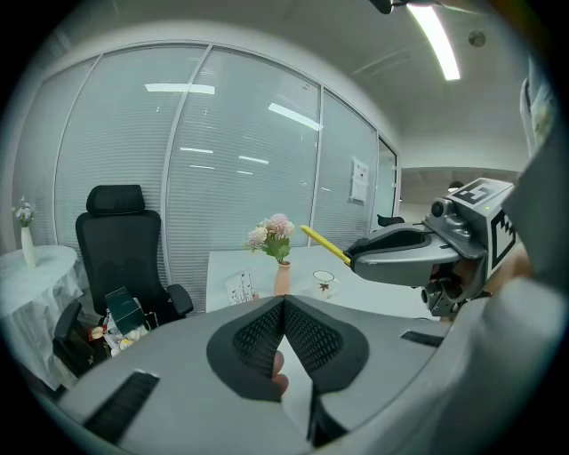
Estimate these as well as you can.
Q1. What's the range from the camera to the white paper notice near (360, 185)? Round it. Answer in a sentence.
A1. The photo places the white paper notice near (360, 185) at a depth of 145 centimeters.

